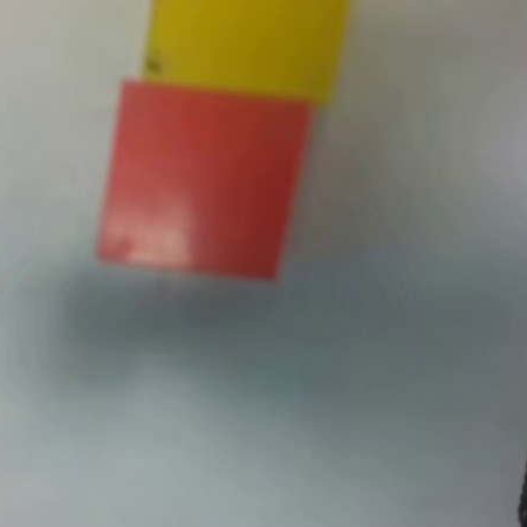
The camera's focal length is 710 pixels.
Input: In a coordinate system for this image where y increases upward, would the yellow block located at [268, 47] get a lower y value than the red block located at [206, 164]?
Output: No.
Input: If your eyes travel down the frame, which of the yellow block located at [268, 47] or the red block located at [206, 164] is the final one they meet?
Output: The red block.
